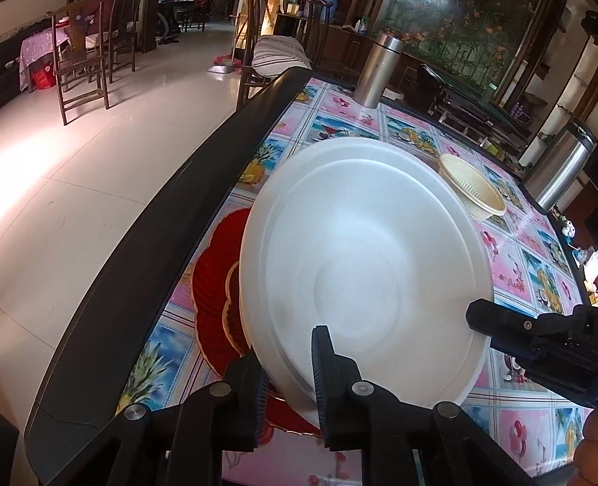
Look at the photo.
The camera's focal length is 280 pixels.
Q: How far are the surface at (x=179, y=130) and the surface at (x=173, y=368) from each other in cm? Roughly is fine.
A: 182
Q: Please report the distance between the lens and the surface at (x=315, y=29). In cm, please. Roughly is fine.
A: 179
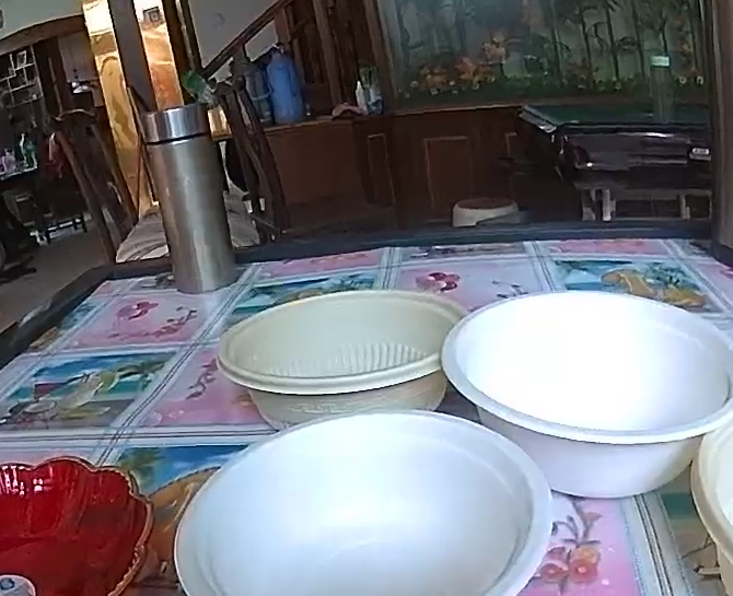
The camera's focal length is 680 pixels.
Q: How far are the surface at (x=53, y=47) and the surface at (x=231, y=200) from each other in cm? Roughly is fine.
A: 412
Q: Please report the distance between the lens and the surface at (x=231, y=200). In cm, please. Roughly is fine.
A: 218
